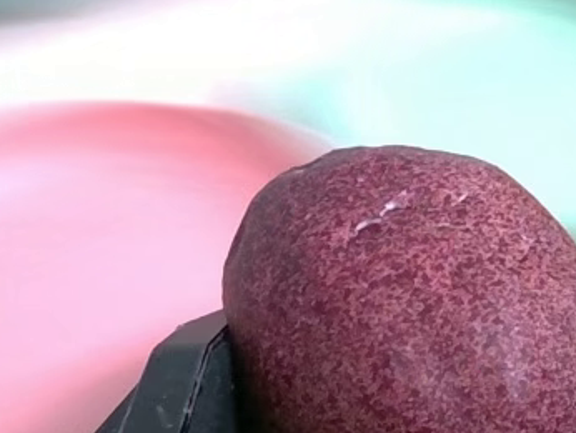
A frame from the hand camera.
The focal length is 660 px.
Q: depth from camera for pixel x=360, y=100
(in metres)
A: Around 0.273 metres.
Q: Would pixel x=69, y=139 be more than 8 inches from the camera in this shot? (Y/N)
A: Y
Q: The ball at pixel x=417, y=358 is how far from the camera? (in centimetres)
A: It's 7.1 centimetres away.
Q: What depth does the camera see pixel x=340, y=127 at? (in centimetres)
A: Depth: 25.7 centimetres.
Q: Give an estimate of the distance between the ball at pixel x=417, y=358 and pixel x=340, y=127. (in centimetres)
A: approx 19.3 centimetres
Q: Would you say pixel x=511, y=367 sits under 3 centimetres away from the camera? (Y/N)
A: N
